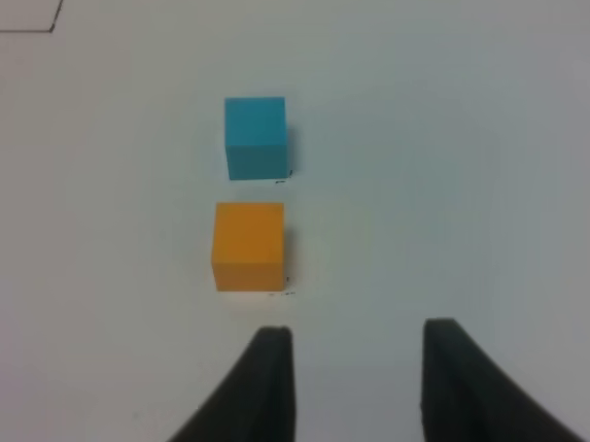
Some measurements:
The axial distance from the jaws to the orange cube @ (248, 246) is 224 mm.
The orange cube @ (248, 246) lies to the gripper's left.
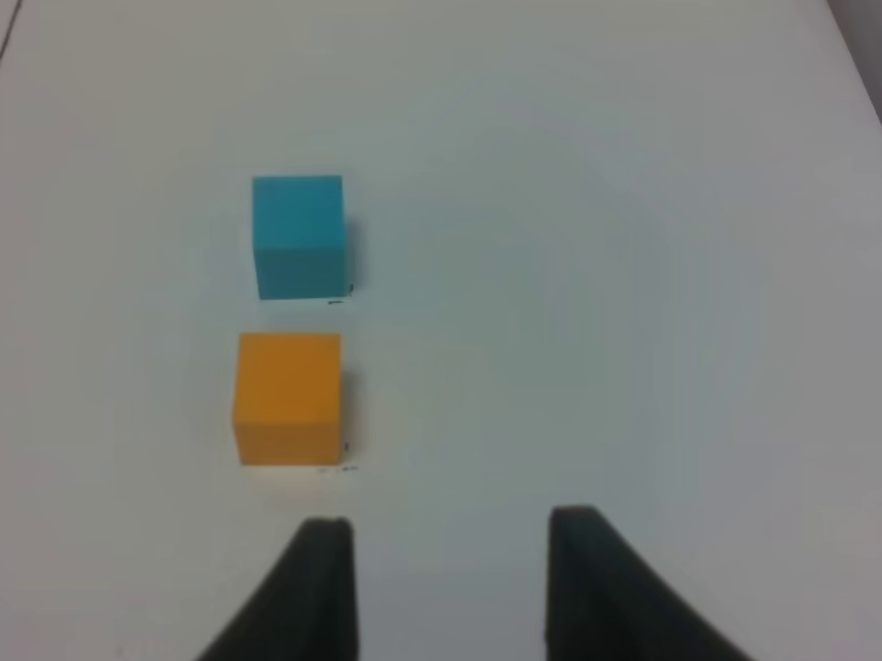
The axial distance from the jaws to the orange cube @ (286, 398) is 224 mm.
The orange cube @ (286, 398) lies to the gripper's left.
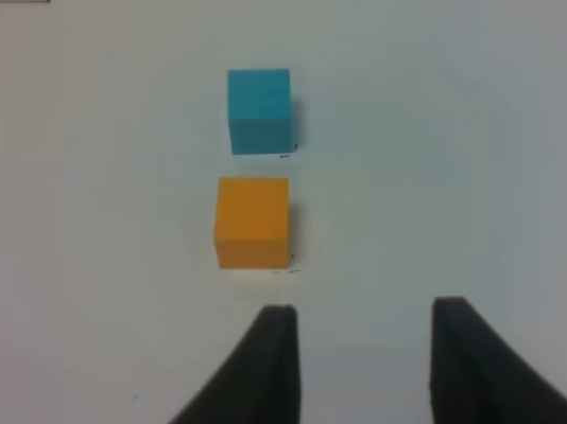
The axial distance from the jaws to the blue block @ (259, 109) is 293 mm.
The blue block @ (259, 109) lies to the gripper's left.
